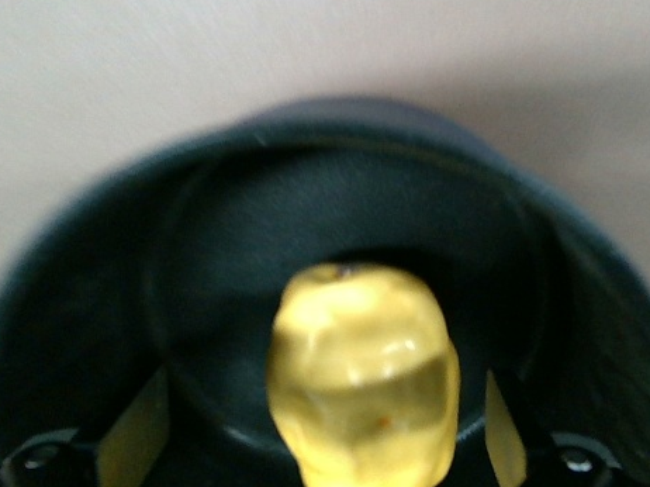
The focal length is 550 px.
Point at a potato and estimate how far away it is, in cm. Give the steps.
Position in the image: (366, 387)
Edge pixels: (266, 391), (459, 391)
Size in the image = 459 - 266 = 193 px
True size ≈ 6.0 cm
Distance = focal length × true size / size in the image = 550 × 6.0 / 193 = 17.1 cm
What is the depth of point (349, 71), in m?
0.190
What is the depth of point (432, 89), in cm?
19.0
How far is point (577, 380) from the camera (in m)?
0.189
